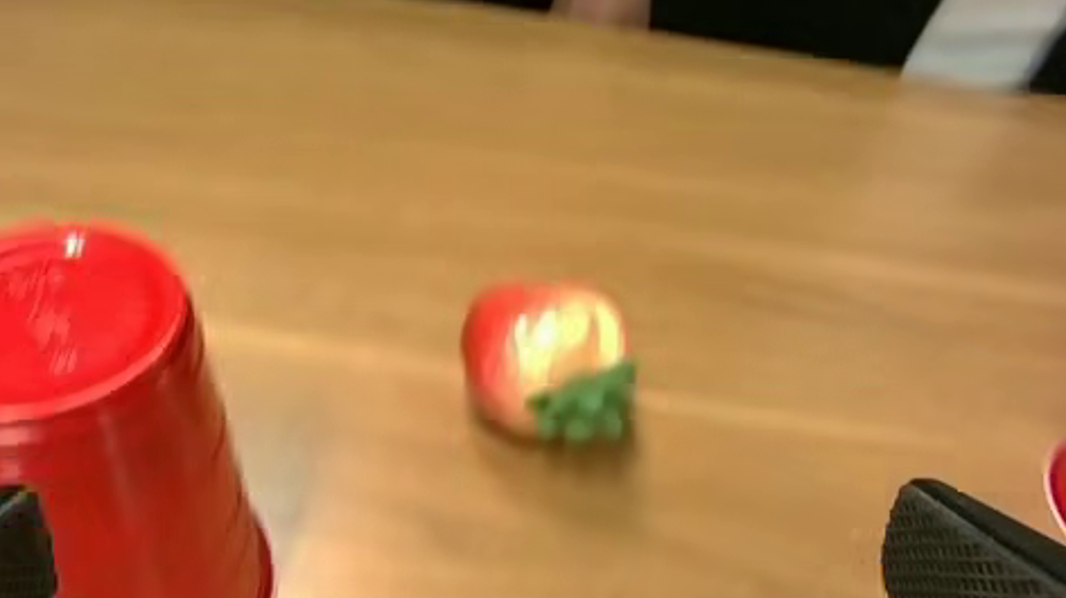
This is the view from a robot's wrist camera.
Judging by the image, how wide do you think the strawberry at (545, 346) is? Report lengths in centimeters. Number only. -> 5.8
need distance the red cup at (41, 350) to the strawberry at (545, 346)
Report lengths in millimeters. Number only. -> 161
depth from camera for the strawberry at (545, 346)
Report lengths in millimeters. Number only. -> 293
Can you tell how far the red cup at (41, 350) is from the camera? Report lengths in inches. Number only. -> 7.1
